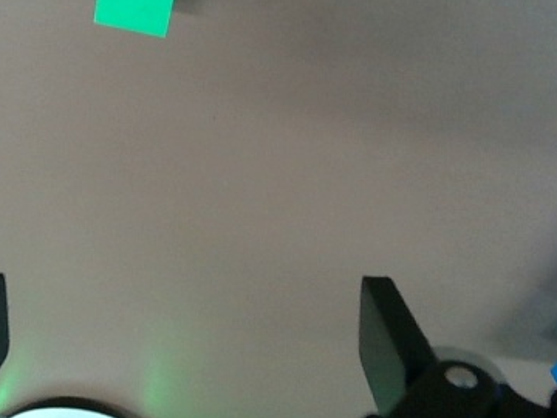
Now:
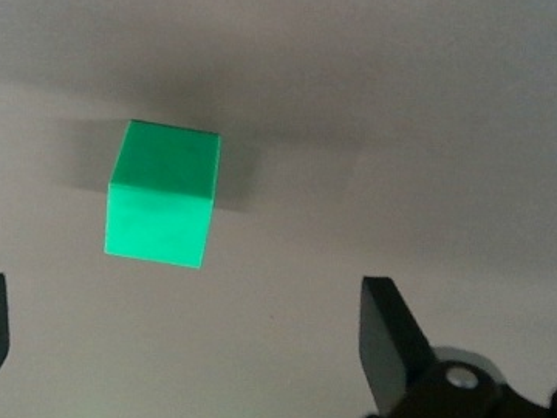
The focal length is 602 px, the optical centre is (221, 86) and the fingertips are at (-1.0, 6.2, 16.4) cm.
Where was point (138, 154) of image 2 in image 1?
out of view
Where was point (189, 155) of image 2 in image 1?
out of view
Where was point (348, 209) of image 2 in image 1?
[275, 14]
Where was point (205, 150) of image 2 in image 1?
out of view
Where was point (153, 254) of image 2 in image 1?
[131, 21]
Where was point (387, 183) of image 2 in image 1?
out of view
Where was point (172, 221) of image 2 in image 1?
out of view
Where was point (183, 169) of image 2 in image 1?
out of view
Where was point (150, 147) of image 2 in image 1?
out of view
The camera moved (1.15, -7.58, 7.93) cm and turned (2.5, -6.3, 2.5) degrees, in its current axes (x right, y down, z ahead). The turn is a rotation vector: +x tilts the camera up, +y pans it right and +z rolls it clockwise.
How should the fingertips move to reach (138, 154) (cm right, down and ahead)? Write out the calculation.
Same point in image 1: out of view, so can't triangulate
Estimated depth ≈ 20.9 cm
Right of the camera = (x - centre x) * depth / focal length = (138 - 221) * 20.9 / 602 = -2.9 cm
Down from the camera = (y - centre y) * depth / focal length = (154 - 86) * 20.9 / 602 = 2.4 cm
From the fingertips = (right, down, depth) - fingertips = (-2.9, 2.4, 20.9) - (-1.0, 6.2, 16.4) = (-1.9, -3.8, 4.5) cm
If I closed now, would that point be between the fingertips? no
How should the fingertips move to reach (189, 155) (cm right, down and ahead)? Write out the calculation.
Same point in image 1: out of view, so can't triangulate
Estimated depth ≈ 21.2 cm
Right of the camera = (x - centre x) * depth / focal length = (189 - 221) * 21.2 / 602 = -1.1 cm
Down from the camera = (y - centre y) * depth / focal length = (155 - 86) * 21.2 / 602 = 2.4 cm
From the fingertips = (right, down, depth) - fingertips = (-1.1, 2.4, 21.2) - (-1.0, 6.2, 16.4) = (-0.1, -3.8, 4.8) cm
If I closed now, would that point be between the fingertips? no
